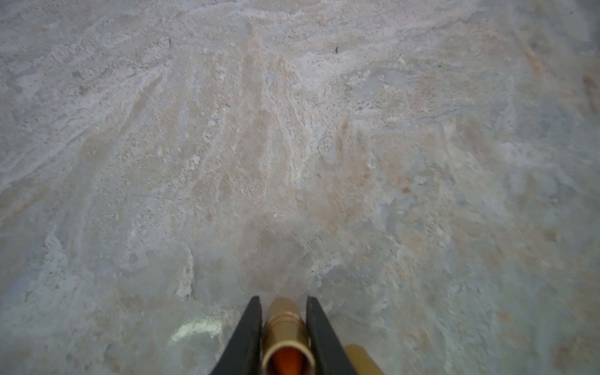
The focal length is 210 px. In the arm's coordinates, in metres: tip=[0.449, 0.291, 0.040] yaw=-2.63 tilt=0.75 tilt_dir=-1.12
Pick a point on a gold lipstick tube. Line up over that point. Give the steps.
Gold lipstick tube: at (285, 328)
Going straight down, the gripper lands at: (288, 307)
Error right in the image ≈ -0.002 m
Error up in the image ≈ -0.002 m
Image right, in the arm's axes = (cos(yaw), sin(yaw)) = (cos(-2.63), sin(-2.63)) = (-0.872, -0.490)
Image up, in the arm's axes = (-sin(yaw), cos(yaw)) = (0.490, -0.872)
Move = error right · image right + error up · image up = -0.002 · (-0.872, -0.490) + (-0.002) · (0.490, -0.872) = (0.001, 0.003) m
Goal = tip + move = (0.449, 0.291) + (0.001, 0.003) = (0.450, 0.294) m
Length of the move = √(0.001² + 0.003²) = 0.003 m
Lined up before the move (within 0.02 m)? 0.003 < 0.02, so yes
